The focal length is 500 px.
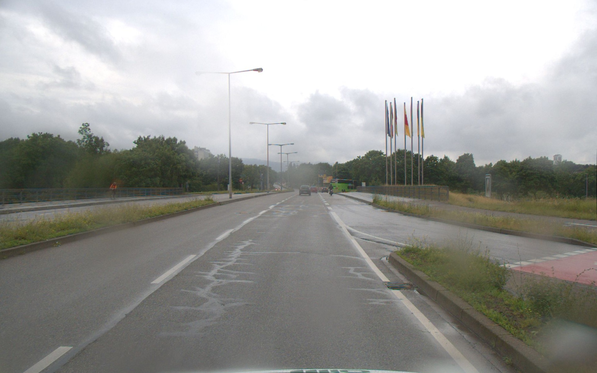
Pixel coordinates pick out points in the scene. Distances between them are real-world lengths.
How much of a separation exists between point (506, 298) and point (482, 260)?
3.11m

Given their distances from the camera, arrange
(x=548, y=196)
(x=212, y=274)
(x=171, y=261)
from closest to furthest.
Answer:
1. (x=212, y=274)
2. (x=171, y=261)
3. (x=548, y=196)

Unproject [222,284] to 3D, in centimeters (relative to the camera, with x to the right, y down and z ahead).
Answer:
(-117, 140, 730)

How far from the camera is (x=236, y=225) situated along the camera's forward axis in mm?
17260

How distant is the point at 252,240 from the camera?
13.2 m

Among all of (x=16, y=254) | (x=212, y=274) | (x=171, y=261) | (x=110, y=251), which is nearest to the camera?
(x=212, y=274)

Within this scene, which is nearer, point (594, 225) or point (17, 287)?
point (17, 287)

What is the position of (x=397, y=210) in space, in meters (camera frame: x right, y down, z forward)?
(5.38, 1.45, 28.58)

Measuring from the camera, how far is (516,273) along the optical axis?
873 cm

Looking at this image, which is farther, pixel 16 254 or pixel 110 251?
pixel 110 251

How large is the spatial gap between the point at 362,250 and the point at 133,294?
5.89m

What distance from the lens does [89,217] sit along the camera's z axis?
15.5m

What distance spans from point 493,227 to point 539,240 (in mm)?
3444

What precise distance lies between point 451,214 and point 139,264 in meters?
16.8

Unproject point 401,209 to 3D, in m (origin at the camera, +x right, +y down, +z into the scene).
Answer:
(5.48, 1.41, 27.94)

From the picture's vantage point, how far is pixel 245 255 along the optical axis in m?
10.3

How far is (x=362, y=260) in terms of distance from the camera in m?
10.0

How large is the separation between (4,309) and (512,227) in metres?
16.2

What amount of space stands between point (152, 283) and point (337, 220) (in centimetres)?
1392

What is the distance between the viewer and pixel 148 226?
16.9m

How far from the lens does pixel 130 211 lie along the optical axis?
56.4 feet

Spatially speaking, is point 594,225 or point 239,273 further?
point 594,225

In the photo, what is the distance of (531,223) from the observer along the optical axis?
58.3 ft
